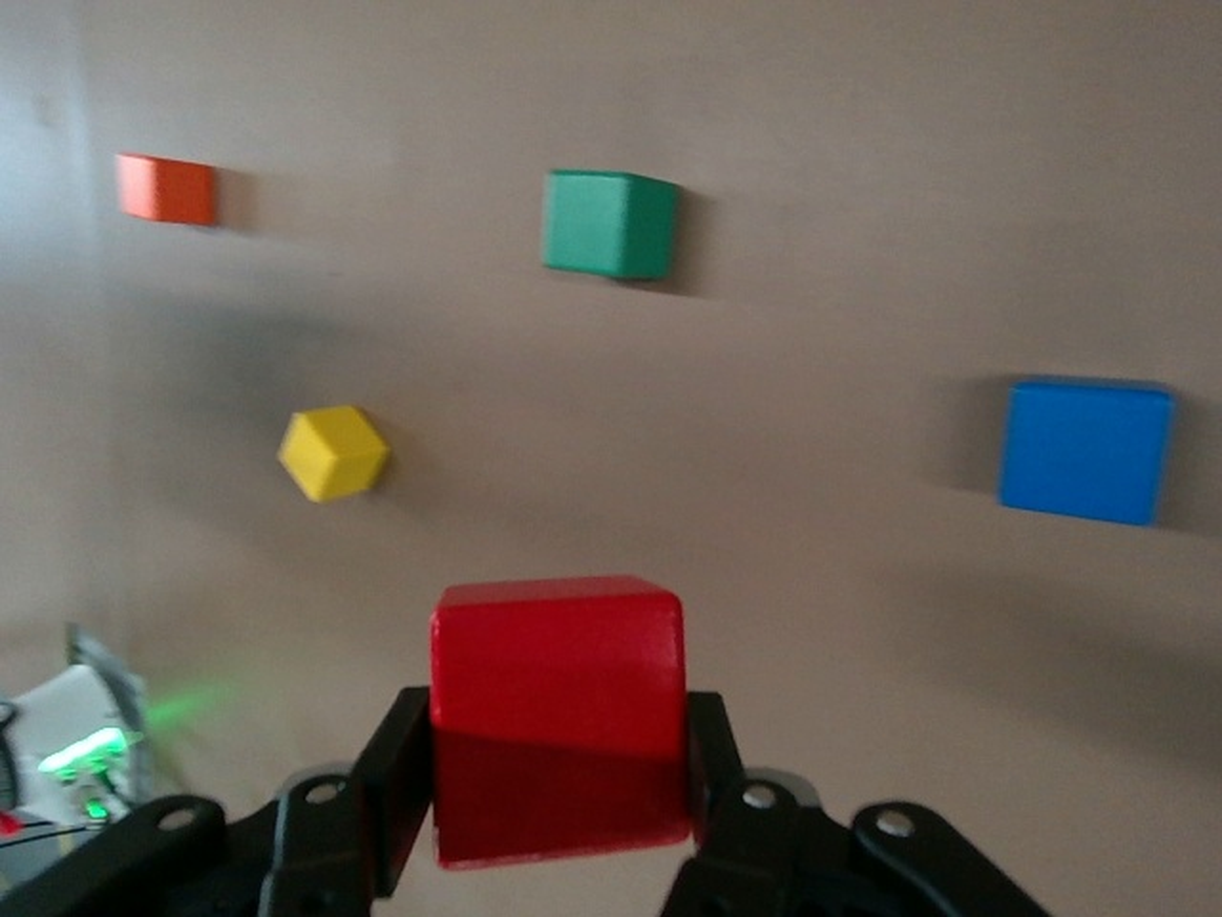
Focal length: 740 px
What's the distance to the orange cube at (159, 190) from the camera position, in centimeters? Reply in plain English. The orange cube at (159, 190) is at a depth of 60.3 centimeters.
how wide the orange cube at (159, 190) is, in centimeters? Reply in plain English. The physical width of the orange cube at (159, 190) comes out to 5.1 centimeters.
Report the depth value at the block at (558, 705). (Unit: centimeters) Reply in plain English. The distance from the camera to the block at (558, 705) is 14.3 centimeters.
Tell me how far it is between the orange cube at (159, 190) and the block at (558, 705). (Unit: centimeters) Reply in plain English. Measured point to point, the orange cube at (159, 190) and the block at (558, 705) are 64.6 centimeters apart.
